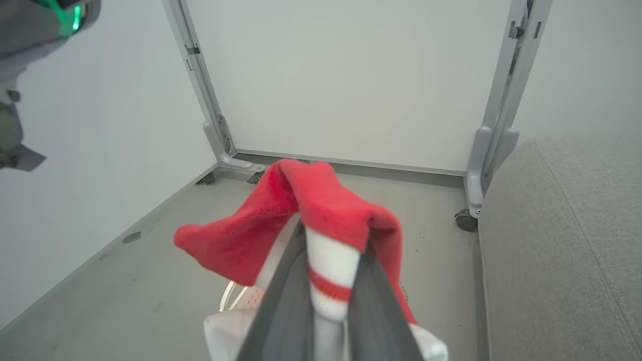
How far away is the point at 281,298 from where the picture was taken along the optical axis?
0.061 m

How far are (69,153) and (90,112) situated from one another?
0.115 metres

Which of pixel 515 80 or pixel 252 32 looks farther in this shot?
pixel 252 32

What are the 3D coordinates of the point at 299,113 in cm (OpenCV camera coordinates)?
(-7.4, -24.5, 90.0)

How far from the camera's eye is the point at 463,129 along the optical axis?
2.379 feet

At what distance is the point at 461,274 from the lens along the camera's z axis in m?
0.583

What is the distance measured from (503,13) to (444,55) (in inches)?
5.75

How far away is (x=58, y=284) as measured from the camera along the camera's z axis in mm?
607

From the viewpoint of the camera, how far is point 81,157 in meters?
0.602

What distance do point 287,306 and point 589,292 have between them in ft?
1.041

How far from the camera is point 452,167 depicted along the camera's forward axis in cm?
80.2

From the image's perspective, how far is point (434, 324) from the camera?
0.500 metres

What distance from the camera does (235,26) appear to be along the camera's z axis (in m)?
0.802

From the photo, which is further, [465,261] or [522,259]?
[465,261]

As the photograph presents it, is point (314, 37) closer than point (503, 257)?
No

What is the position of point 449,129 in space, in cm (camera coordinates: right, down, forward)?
(39.3, -15.5, 74.2)

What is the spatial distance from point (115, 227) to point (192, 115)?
0.430 m

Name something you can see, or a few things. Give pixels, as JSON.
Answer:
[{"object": "soft red fabric clothing", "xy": [321, 200]}]
